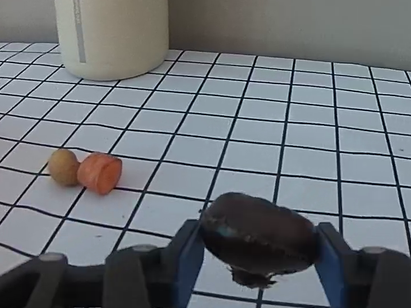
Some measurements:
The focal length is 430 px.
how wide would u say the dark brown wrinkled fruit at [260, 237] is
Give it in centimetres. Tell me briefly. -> That'd be about 3.3 centimetres.
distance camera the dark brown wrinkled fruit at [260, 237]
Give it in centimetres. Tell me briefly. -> Maybe 12.6 centimetres.
